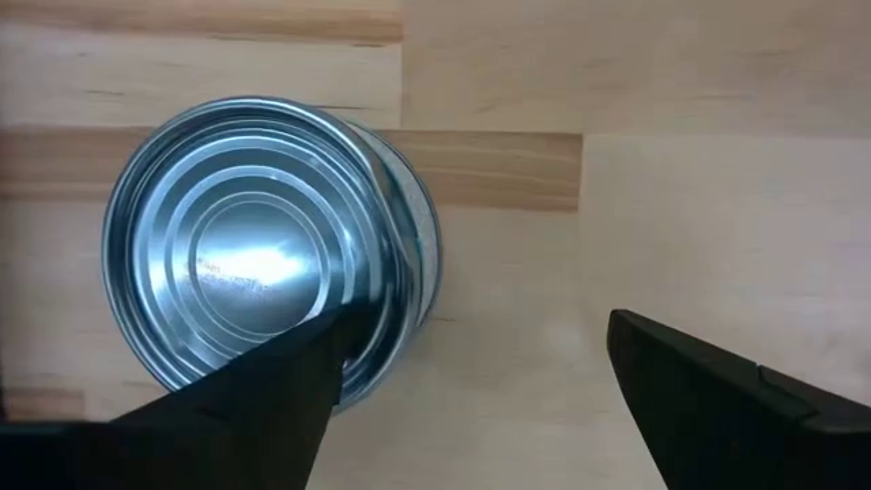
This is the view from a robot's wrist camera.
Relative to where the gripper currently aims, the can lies 50 millimeters to the left and 25 millimeters up.
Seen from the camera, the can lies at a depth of 103 millimeters.
